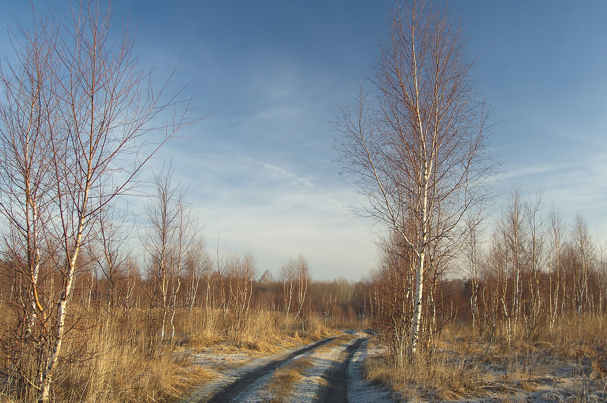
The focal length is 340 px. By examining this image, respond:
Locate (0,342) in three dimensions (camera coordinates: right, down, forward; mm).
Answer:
(-4192, 1958, 4702)

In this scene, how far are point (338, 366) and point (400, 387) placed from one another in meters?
6.71

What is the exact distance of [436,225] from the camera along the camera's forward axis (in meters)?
9.26

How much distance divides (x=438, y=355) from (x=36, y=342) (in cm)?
823

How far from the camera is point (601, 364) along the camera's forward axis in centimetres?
881

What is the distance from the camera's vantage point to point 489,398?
6099 millimetres

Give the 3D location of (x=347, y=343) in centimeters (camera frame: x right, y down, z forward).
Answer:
(320, 1035, 2415)

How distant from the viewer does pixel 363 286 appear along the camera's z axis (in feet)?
195

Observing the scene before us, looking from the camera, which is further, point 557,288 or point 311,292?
point 311,292

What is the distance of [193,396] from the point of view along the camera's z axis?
723 cm

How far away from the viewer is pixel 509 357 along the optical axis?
989 centimetres

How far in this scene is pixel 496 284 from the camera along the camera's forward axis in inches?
866

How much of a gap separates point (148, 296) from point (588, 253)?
2986 centimetres

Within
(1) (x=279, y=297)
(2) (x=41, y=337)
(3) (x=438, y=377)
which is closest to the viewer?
(2) (x=41, y=337)

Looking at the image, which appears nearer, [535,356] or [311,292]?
[535,356]

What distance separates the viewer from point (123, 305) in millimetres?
9950

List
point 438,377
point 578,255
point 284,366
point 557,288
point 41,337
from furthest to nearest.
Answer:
point 578,255 → point 557,288 → point 284,366 → point 438,377 → point 41,337

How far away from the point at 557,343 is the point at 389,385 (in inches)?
334

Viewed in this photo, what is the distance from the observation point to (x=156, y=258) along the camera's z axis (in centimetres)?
1348

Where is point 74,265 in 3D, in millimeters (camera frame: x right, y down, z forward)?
(-3098, 878, 4600)

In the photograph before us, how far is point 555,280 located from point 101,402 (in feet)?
113

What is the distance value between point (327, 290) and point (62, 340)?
73905 millimetres

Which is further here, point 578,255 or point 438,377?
point 578,255
